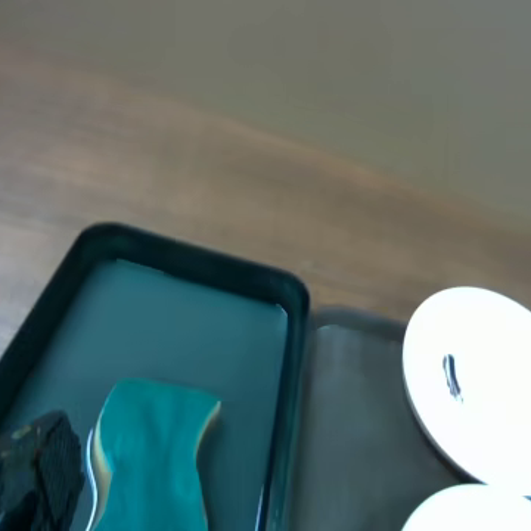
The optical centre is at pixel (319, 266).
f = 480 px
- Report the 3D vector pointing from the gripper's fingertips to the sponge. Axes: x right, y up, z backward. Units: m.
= [-0.099, -0.061, -0.201]
